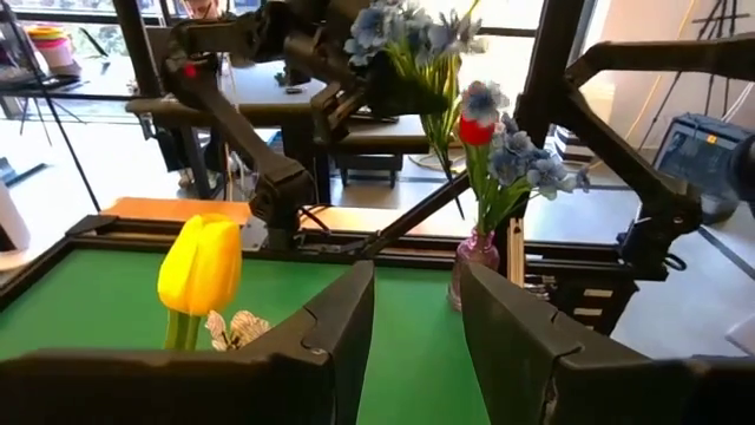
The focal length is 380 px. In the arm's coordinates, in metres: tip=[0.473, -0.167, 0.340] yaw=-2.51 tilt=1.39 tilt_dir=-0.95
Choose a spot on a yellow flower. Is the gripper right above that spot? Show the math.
Yellow flower: pixel (201, 270)
Spot straight below the gripper: below the picture
Gap right in the picture ~ -0.086 m
Gap up in the picture ~ 0.045 m
Picture right, in the arm's axes = (cos(yaw), sin(yaw)) = (cos(-2.51), sin(-2.51)) = (-0.807, -0.590)
Picture up, in the arm's axes = (-sin(yaw), cos(yaw)) = (0.590, -0.807)
Move = gap right * picture right + gap up * picture up = -0.086 * (-0.807, -0.590) + 0.045 * (0.590, -0.807) = (0.096, 0.014) m
Goal = tip + move = (0.473, -0.167) + (0.096, 0.014) = (0.569, -0.153) m
Distance to move = sqrt(0.096**2 + 0.014**2) = 0.097 m
Lined up (within 0.02 m)? 0.097 >= 0.02, so no
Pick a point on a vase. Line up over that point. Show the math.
Vase: pixel (476, 252)
Spot straight below the gripper: below the picture
Gap right in the picture ~ 0.129 m
Gap up in the picture ~ 0.336 m
Picture right, in the arm's axes = (cos(yaw), sin(yaw)) = (cos(-2.51), sin(-2.51)) = (-0.807, -0.590)
Picture up, in the arm's axes = (-sin(yaw), cos(yaw)) = (0.590, -0.807)
Move = gap right * picture right + gap up * picture up = 0.129 * (-0.807, -0.590) + 0.336 * (0.590, -0.807) = (0.094, -0.347) m
Goal = tip + move = (0.473, -0.167) + (0.094, -0.347) = (0.567, -0.514) m
Distance to move = sqrt(0.094**2 + (-0.347)**2) = 0.360 m
Already lined up (within 0.02 m)? 0.360 >= 0.02, so no
